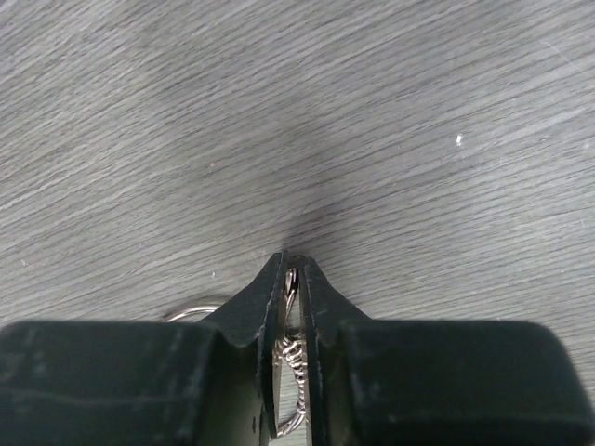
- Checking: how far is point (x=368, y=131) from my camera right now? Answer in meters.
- 0.130 m
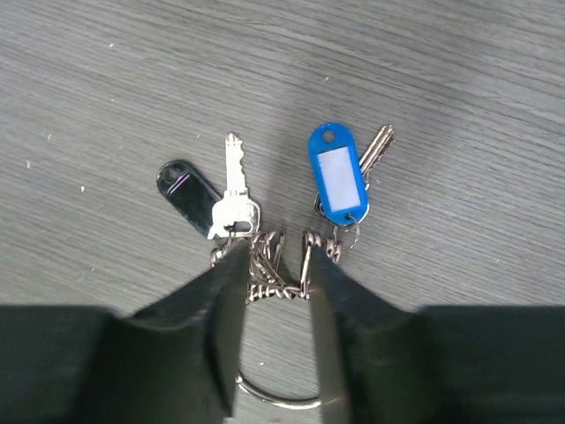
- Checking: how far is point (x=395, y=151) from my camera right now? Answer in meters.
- 0.160 m
